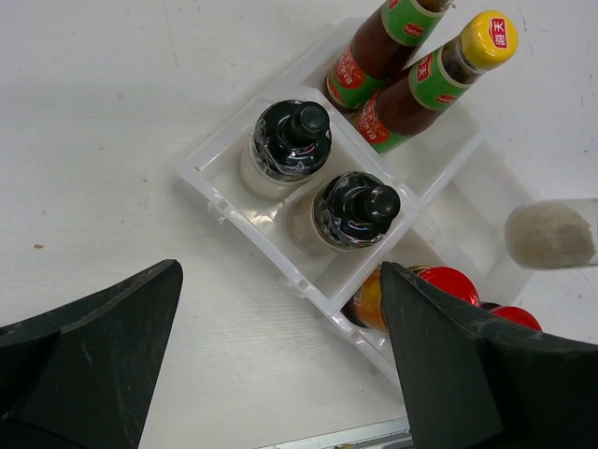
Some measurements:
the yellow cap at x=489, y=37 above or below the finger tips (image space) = above
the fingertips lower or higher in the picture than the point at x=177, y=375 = higher
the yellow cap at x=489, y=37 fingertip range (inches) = 8
